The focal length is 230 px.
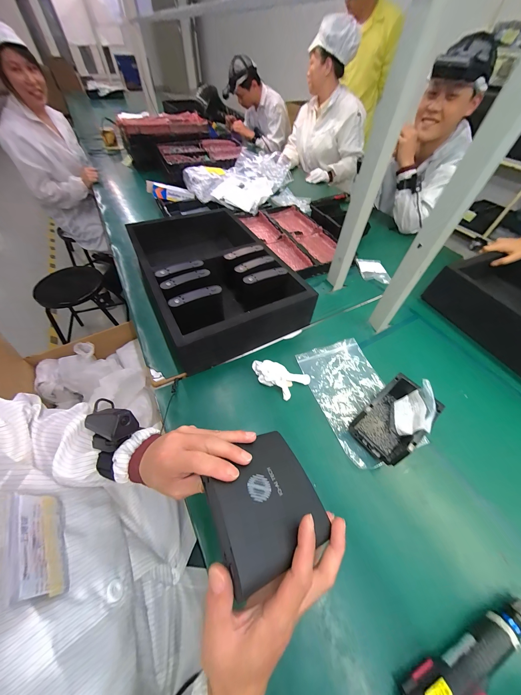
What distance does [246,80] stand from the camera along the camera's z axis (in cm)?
147.4

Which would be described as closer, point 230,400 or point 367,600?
point 367,600

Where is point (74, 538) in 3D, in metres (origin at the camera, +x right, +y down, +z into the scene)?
(-0.226, 0.232, 0.279)

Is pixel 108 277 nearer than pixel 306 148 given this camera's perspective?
No

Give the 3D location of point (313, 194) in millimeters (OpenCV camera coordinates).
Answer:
(345, -988, 1479)

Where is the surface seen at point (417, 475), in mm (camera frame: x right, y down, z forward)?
(307, 249, 447)

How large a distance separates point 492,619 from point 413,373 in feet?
1.37

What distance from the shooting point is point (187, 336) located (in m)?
0.47

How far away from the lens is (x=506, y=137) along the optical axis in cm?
32.6

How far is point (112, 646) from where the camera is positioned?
0.743 feet

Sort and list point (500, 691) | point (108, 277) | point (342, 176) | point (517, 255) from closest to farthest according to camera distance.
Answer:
1. point (500, 691)
2. point (517, 255)
3. point (342, 176)
4. point (108, 277)

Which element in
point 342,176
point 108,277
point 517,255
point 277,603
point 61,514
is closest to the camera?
point 277,603

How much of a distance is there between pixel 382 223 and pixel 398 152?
11.45 inches

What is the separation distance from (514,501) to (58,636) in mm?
687

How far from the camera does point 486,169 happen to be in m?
0.36

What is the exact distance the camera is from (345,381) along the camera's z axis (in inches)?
22.05

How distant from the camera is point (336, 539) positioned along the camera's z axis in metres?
0.22

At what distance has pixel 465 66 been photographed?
2.224 feet

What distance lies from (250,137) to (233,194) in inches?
55.03

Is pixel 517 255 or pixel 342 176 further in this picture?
pixel 342 176

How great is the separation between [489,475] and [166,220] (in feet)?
3.63

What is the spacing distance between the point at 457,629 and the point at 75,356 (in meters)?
1.40

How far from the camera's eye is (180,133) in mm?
1437
